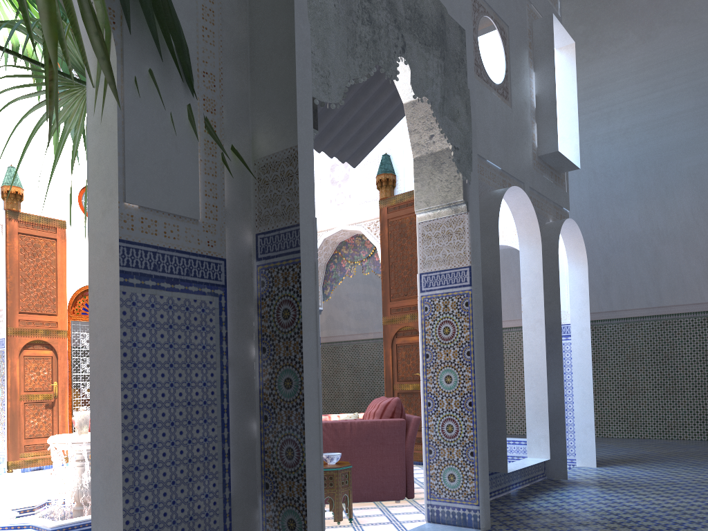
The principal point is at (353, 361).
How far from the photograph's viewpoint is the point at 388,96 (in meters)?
3.35

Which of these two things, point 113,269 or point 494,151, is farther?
point 494,151

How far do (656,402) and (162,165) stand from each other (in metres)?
6.12

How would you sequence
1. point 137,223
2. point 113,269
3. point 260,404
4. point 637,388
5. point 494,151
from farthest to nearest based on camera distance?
point 637,388 → point 494,151 → point 260,404 → point 137,223 → point 113,269

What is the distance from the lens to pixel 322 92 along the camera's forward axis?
6.46ft

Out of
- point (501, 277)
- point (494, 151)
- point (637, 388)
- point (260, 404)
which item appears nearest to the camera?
point (260, 404)

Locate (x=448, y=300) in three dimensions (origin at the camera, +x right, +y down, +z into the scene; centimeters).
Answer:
(44, -29, 285)

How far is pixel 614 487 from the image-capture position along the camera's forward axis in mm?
3725

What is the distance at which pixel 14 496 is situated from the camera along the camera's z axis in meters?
4.55

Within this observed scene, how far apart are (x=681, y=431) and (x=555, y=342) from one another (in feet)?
10.3

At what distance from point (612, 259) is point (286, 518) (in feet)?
19.5

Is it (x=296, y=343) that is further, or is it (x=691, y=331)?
(x=691, y=331)

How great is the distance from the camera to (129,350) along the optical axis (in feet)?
5.56

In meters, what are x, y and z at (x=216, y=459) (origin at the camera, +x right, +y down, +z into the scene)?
(-0.44, 0.31, 1.92)

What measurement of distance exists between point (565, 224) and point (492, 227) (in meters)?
1.39

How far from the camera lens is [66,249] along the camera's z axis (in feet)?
20.4

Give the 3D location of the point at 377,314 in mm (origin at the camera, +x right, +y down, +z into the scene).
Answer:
(334, -667, 8734)

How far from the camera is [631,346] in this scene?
6.64m

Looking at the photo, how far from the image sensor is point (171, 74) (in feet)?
6.03

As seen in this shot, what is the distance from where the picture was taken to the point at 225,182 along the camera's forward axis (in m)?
2.02

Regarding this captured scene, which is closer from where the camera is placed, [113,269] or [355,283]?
[113,269]

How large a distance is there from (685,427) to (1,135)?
7437 mm

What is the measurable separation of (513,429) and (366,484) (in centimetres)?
410
